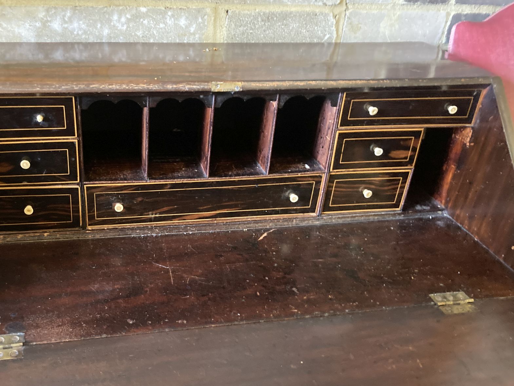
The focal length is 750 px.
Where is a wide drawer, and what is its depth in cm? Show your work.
Location: (199, 199)
Edges: (87, 205), (318, 193)
Size in pixels = sqrt((318 - 87)**2 + (205 - 193)**2) = 231 px
True size ~ 36.6 cm
Distance = focal length * true size / size in pixels = 750 * 36.6 / 231 = 118.8 cm
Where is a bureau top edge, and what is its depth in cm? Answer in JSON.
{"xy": [159, 64], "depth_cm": 116.9}
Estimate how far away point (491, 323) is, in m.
1.04
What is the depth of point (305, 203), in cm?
123.1
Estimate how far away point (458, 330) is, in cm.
102.6
